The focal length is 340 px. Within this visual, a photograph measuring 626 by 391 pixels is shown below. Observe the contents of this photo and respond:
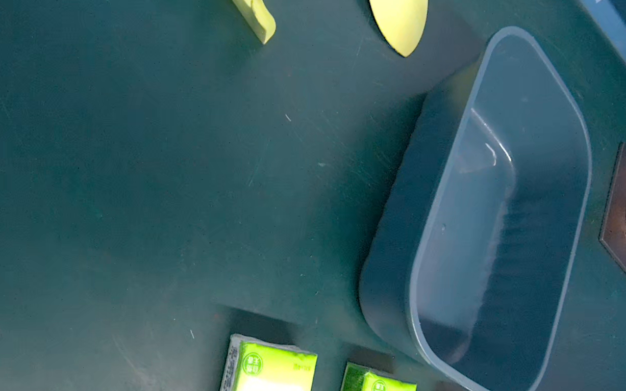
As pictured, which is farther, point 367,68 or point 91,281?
point 367,68

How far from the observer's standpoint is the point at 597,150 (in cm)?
47.8

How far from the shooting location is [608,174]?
489 mm

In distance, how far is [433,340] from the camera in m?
0.282

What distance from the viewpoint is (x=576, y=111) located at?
305 millimetres

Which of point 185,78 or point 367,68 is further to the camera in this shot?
point 367,68

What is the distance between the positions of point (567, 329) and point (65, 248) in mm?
503

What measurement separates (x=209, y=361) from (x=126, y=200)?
9.8 centimetres

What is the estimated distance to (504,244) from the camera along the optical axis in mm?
328

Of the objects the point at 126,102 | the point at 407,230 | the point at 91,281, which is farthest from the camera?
the point at 407,230

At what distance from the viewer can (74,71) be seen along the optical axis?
175 mm

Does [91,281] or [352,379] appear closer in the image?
[91,281]

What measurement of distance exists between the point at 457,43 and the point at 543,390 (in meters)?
0.350

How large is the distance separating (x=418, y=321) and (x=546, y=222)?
191 mm

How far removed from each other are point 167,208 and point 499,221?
30.0 centimetres

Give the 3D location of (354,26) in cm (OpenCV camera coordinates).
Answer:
(2.8, -11.3, 27.8)

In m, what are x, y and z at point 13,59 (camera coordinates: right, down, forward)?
(-0.142, -0.059, 0.162)

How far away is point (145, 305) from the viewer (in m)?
0.174

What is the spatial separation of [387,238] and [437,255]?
86 mm

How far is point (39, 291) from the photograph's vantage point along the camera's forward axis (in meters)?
0.151

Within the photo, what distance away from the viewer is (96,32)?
0.601 ft

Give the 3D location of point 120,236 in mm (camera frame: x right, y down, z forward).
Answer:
(-103, 21, 173)

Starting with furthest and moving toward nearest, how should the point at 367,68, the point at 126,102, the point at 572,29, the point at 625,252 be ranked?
the point at 625,252 > the point at 572,29 > the point at 367,68 > the point at 126,102
